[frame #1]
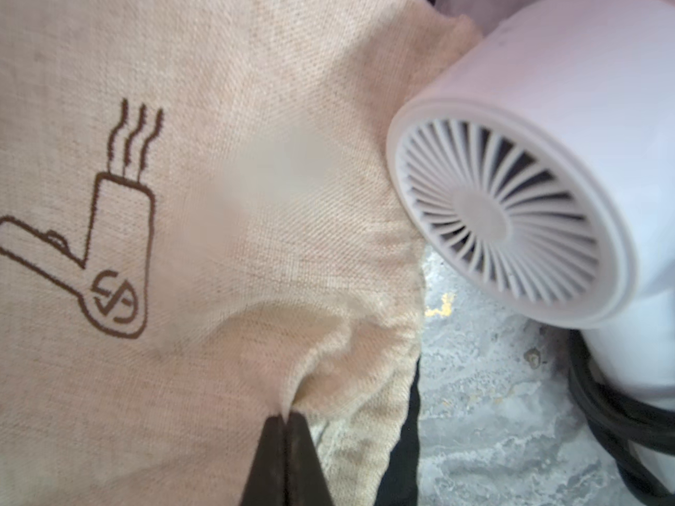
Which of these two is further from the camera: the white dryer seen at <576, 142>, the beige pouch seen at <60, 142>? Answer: the beige pouch
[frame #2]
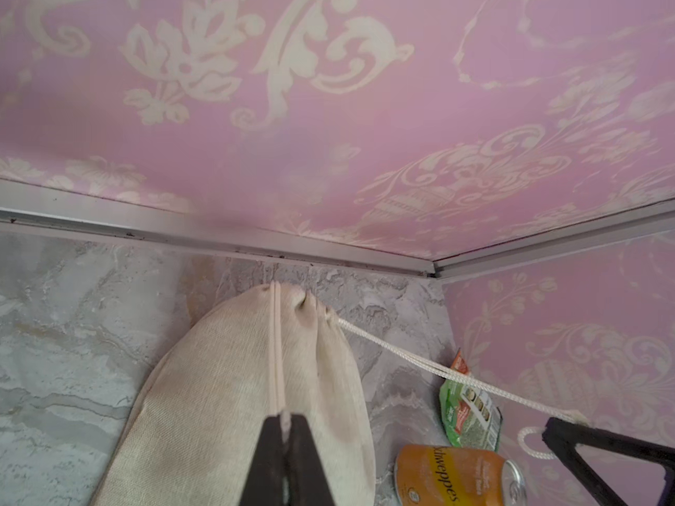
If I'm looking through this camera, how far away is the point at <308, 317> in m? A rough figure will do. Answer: 0.26m
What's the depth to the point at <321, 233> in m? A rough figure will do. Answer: 0.43m
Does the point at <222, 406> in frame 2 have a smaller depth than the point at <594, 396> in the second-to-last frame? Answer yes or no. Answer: no
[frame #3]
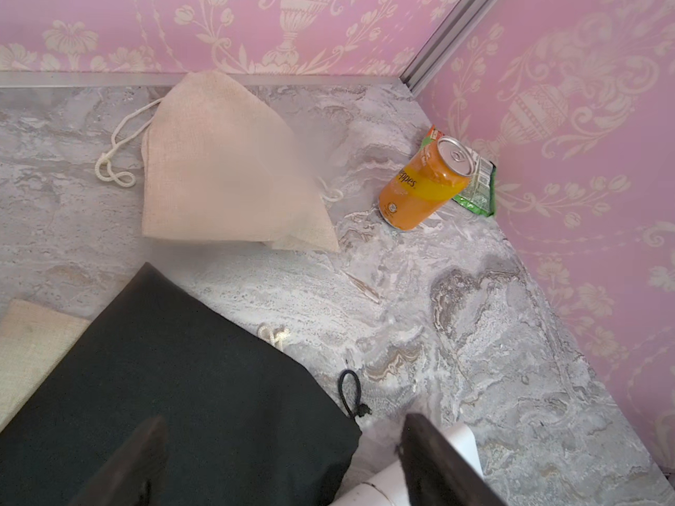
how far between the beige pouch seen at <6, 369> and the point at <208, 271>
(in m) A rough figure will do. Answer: 0.17m
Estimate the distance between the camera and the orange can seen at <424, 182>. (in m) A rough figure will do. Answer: 0.43m
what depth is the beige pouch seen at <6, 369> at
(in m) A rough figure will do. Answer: 0.22m
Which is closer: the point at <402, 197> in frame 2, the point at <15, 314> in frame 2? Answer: the point at <15, 314> in frame 2
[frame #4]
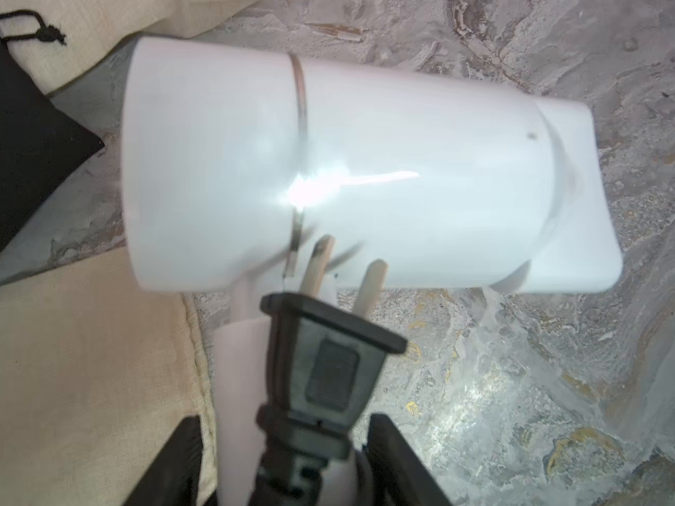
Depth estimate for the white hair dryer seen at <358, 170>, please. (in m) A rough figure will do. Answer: 0.08m
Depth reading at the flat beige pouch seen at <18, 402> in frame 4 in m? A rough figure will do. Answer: 0.22m
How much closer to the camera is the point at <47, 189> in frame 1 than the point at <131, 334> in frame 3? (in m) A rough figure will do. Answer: 0.17m
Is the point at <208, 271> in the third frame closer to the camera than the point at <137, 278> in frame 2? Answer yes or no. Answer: no
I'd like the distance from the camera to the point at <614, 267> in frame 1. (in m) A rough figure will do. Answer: 0.08m
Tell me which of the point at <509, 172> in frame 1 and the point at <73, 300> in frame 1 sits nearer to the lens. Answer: the point at <509, 172> in frame 1
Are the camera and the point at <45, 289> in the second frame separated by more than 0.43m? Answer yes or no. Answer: no
